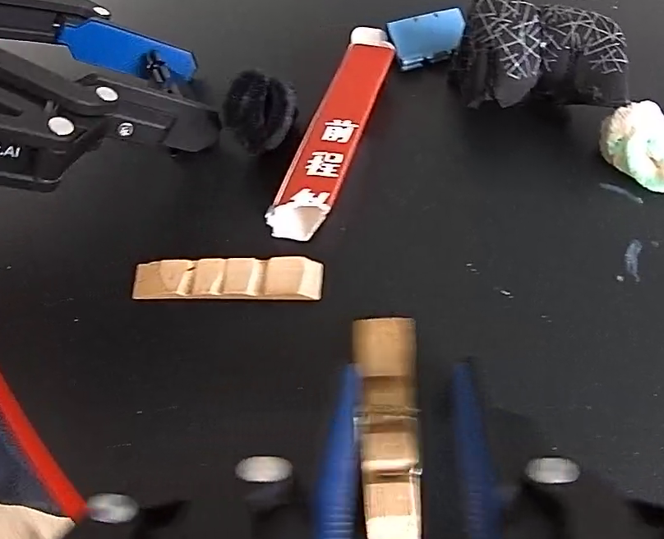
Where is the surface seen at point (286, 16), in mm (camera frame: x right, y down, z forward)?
(-25, -119, 219)

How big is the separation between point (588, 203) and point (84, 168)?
0.191 metres

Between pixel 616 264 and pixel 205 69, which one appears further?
pixel 205 69

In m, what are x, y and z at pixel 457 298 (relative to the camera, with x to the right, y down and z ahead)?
(0.035, 0.008, 0.140)

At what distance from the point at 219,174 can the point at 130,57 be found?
2.60 inches

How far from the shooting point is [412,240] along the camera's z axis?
15.1 centimetres

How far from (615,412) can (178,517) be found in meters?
0.109

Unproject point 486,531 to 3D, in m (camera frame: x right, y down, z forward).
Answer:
(0.023, 0.042, 0.070)

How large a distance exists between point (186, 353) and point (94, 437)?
0.039 m

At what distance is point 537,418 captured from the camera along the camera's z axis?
119 mm

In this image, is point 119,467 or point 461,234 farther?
point 461,234

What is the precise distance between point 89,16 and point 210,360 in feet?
0.454

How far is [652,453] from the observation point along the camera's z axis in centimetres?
10.8

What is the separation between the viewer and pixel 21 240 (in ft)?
0.573

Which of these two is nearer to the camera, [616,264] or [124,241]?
[616,264]

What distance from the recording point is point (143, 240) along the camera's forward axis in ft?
0.541

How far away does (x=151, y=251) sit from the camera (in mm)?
162

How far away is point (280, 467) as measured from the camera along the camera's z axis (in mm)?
81

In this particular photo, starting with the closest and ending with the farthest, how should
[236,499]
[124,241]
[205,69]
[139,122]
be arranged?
[236,499] < [139,122] < [124,241] < [205,69]

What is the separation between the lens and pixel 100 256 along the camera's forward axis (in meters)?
0.164

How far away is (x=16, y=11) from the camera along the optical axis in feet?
0.470

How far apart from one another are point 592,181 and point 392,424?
0.343 feet

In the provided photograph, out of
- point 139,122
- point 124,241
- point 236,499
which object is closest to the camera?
point 236,499
